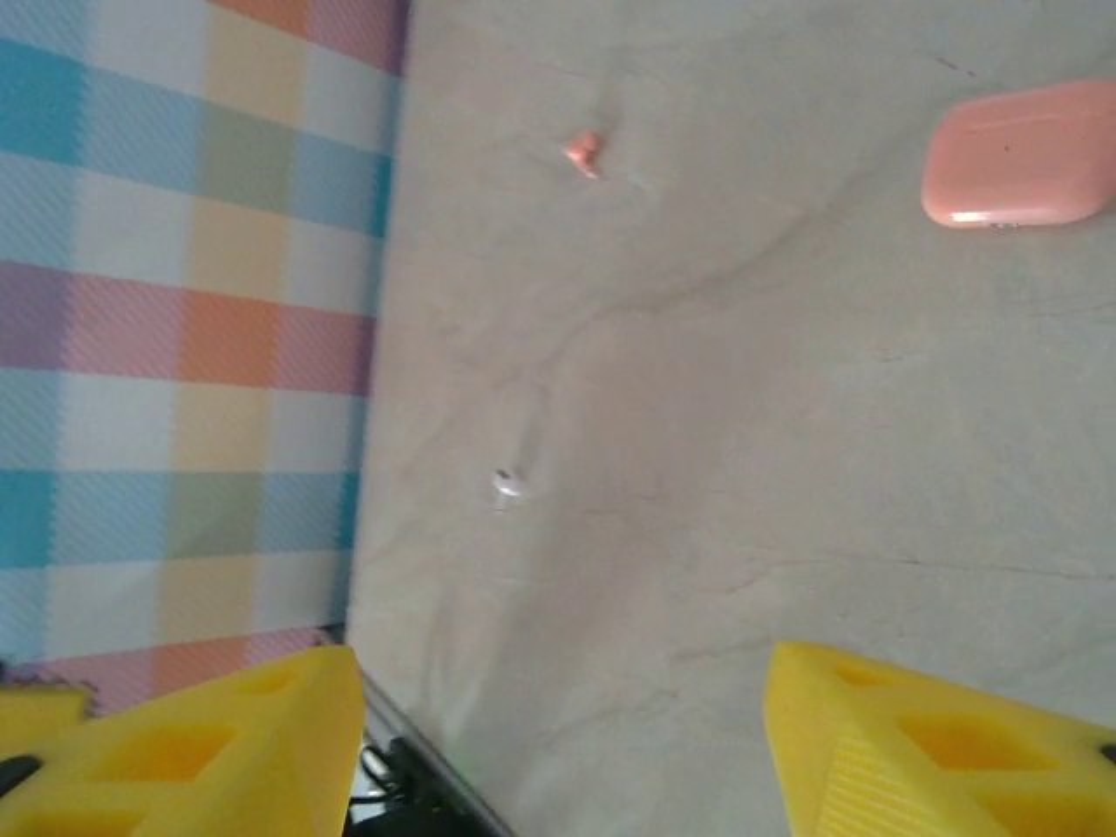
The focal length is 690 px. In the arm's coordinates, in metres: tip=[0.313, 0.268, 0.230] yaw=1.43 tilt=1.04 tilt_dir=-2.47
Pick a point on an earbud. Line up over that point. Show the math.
Earbud: pixel (583, 152)
Where the gripper would land: (1066, 589)
Error right in the picture ≈ -0.215 m
Error up in the picture ≈ 0.255 m
Picture right, in the arm's axes = (cos(yaw), sin(yaw)) = (cos(1.43), sin(1.43)) = (0.140, 0.990)
Picture up, in the arm's axes = (-sin(yaw), cos(yaw)) = (-0.990, 0.140)
Move = error right * picture right + error up * picture up = -0.215 * (0.140, 0.990) + 0.255 * (-0.990, 0.140) = (-0.283, -0.177) m
New position = tip + move = (0.313, 0.268) + (-0.283, -0.177) = (0.030, 0.091) m
Length of the move = sqrt((-0.283)^2 + (-0.177)^2) = 0.334 m
Lined up before the move (within 0.02 m)? 0.334 >= 0.02, so no
